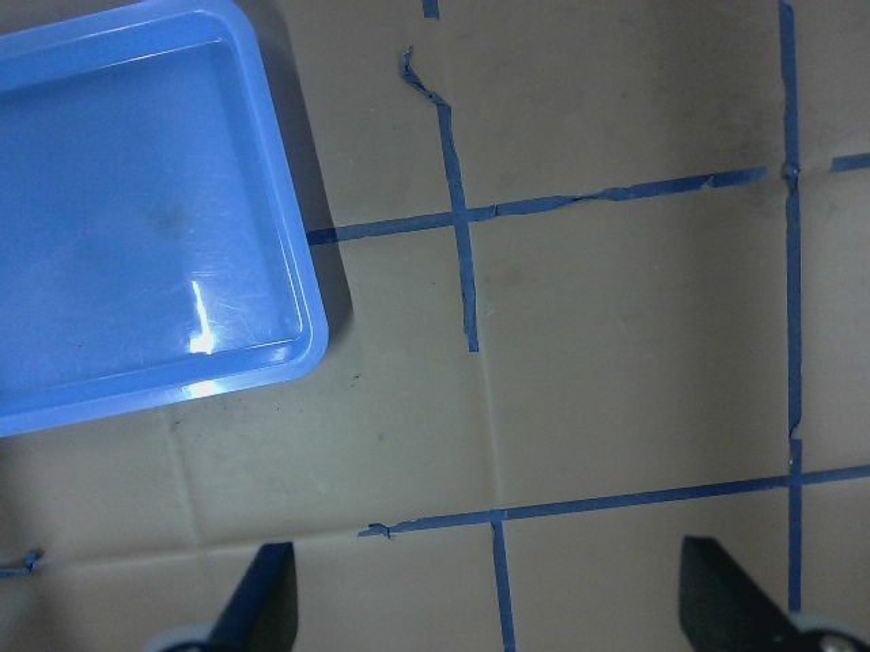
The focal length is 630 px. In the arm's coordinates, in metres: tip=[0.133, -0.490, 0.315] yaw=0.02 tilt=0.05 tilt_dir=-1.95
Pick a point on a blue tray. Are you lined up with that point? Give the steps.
Blue tray: pixel (158, 279)
Spot straight below the gripper: (462, 337)
Gap right in the picture: about -0.225 m
Gap up in the picture: about 0.050 m
Picture right, in the arm's axes = (cos(yaw), sin(yaw)) = (cos(0.02), sin(0.02)) = (1.000, 0.020)
Picture up, in the arm's axes = (-sin(yaw), cos(yaw)) = (-0.020, 1.000)
Move = gap right * picture right + gap up * picture up = -0.225 * (1.000, 0.020) + 0.050 * (-0.020, 1.000) = (-0.226, 0.045) m
Goal = tip + move = (0.133, -0.490) + (-0.226, 0.045) = (-0.093, -0.445) m
Length of the move = sqrt((-0.226)^2 + 0.045^2) = 0.230 m
Lined up (within 0.02 m)? 0.230 >= 0.02, so no
